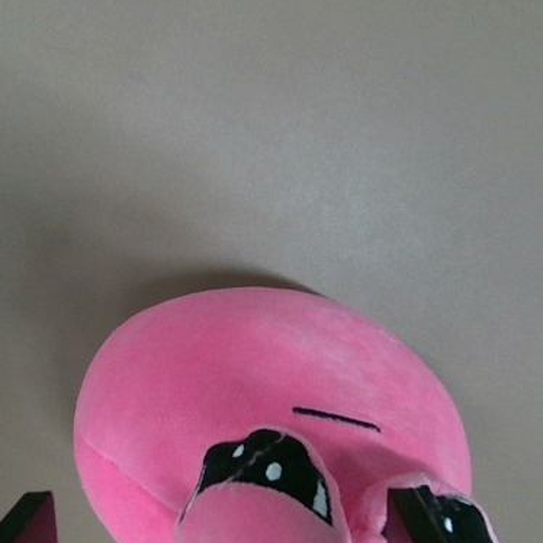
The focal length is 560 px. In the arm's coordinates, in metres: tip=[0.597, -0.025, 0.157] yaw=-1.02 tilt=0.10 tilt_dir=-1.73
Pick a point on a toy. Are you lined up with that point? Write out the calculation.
Toy: at (231, 492)
Spot straight below the gripper: (222, 500)
Gap right in the picture ≈ 0.003 m
Gap up in the picture ≈ 0.010 m
Picture right, in the arm's axes = (cos(yaw), sin(yaw)) = (cos(-1.02), sin(-1.02)) = (0.523, -0.852)
Picture up, in the arm's axes = (-sin(yaw), cos(yaw)) = (0.852, 0.523)
Move = gap right × picture right + gap up × picture up = 0.003 × (0.523, -0.852) + 0.010 × (0.852, 0.523) = (0.010, 0.003) m
Target = tip + move = (0.597, -0.025) + (0.010, 0.003) = (0.607, -0.022) m
Length of the move = √(0.010² + 0.003²) = 0.010 m
Lined up (within 0.02 m)? 0.010 < 0.02, so yes
